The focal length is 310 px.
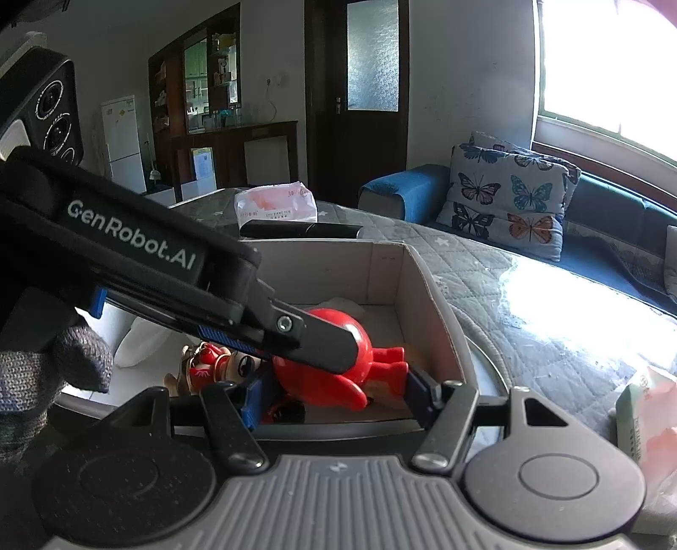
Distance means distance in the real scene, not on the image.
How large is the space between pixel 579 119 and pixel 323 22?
6.926 ft

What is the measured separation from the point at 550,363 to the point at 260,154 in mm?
2802

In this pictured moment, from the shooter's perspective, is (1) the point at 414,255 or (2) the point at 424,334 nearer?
(2) the point at 424,334

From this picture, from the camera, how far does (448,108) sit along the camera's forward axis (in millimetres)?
1557

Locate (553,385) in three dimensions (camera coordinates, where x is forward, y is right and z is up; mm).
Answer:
(214, 183, -79)

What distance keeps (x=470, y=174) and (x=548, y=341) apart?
1.332 metres

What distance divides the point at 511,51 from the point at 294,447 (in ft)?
6.642

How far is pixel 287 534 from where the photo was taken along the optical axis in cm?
3.7

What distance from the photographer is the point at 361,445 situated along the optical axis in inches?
4.87

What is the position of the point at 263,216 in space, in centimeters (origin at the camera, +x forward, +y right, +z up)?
(44.7, -11.0, 11.1)

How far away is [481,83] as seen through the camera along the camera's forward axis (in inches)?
54.01

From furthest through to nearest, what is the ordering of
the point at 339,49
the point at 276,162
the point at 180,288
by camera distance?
1. the point at 276,162
2. the point at 339,49
3. the point at 180,288

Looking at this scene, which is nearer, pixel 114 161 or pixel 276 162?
pixel 276 162

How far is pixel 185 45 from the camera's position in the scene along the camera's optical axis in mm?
2669

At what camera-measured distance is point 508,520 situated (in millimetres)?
37

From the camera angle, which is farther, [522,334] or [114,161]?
[114,161]

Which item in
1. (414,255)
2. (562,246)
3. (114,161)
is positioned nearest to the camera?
(414,255)

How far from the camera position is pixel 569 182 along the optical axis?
1.140 meters

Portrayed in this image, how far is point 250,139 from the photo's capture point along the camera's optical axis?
2.092 metres

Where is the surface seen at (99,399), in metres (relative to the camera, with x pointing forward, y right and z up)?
(0.193, -0.198, -0.089)

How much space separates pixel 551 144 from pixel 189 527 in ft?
8.155

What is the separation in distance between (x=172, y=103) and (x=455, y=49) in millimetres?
3517

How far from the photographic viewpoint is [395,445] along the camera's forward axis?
126 mm
